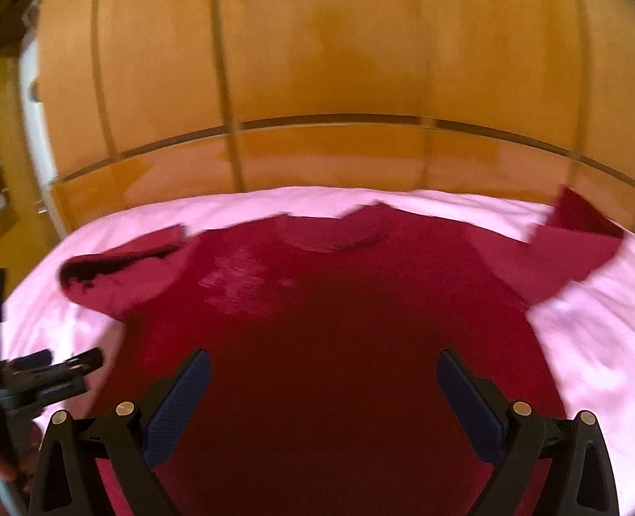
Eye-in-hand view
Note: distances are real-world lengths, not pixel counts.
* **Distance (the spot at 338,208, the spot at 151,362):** 35.2 centimeters
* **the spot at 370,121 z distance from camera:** 47.7 centimeters
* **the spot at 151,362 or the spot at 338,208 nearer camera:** the spot at 151,362
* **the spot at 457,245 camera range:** 31.7 centimeters
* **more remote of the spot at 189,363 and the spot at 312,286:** the spot at 312,286
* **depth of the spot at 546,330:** 21.0 centimeters
